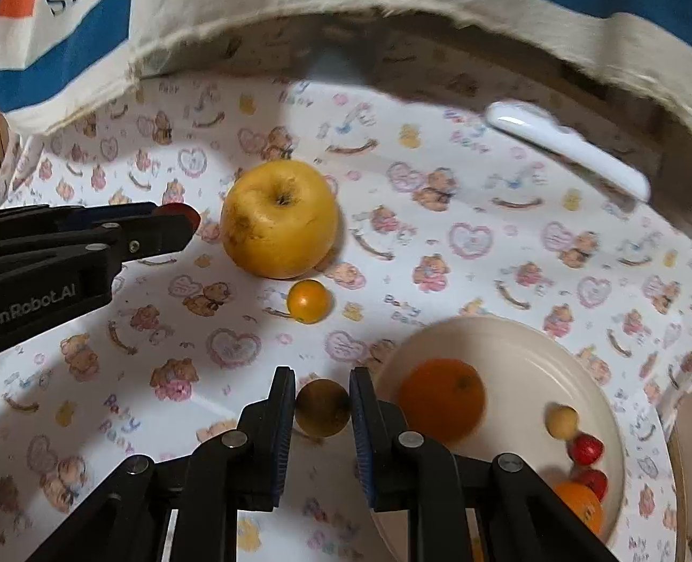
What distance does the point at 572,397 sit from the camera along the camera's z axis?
19.3 cm

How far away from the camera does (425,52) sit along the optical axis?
272 millimetres

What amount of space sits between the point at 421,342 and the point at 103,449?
204 mm

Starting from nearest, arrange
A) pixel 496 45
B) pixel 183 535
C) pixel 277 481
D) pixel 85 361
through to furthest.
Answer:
pixel 183 535
pixel 277 481
pixel 85 361
pixel 496 45

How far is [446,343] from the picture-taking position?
210mm

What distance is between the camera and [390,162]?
235mm

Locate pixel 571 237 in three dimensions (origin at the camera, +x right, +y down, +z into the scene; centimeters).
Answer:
(18.2, -3.6, 21.8)

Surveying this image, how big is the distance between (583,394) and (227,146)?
1.180 feet

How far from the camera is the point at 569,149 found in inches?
6.90

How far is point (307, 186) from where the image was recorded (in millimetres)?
221

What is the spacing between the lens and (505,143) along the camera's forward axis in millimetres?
197

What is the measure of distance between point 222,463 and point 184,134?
29.9 centimetres

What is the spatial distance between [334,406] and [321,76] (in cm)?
23.0

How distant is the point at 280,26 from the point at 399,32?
135 millimetres

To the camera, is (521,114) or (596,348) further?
(596,348)

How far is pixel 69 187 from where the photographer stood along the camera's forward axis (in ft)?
1.031

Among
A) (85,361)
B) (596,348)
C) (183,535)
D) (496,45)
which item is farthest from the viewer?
(496,45)

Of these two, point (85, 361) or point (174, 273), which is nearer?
point (85, 361)

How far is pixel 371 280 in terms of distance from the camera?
27.4 cm

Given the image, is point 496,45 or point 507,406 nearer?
point 507,406

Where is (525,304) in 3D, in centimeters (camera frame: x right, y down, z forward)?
(16.1, 2.0, 26.2)

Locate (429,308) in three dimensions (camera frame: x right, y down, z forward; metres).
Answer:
(0.069, 0.022, 0.263)

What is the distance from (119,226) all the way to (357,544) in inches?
6.97
